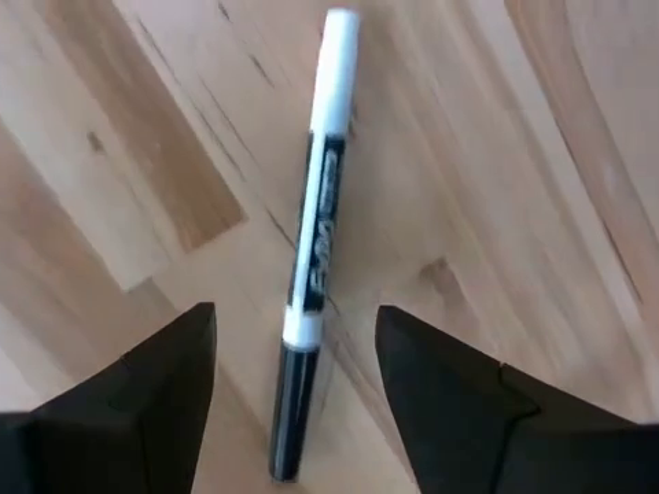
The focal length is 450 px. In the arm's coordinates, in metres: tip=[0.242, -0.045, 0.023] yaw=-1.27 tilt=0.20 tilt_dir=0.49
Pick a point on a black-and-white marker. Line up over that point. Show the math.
Black-and-white marker: pixel (313, 247)
Spot straight below the gripper: (303, 309)
Offset right in the image: about 0.002 m
Offset up in the image: about 0.018 m
Image right, in the arm's axes = (cos(yaw), sin(yaw)) = (cos(-1.27), sin(-1.27)) = (0.296, -0.955)
Image up, in the arm's axes = (-sin(yaw), cos(yaw)) = (0.955, 0.296)
Move = offset right * image right + offset up * image up = 0.002 * (0.296, -0.955) + 0.018 * (0.955, 0.296) = (0.018, 0.003) m
Goal = tip + move = (0.242, -0.045) + (0.018, 0.003) = (0.260, -0.042) m
Distance to move = sqrt(0.018^2 + 0.003^2) = 0.018 m
Lined up to begin with (within 0.02 m)? 0.018 < 0.02, so yes
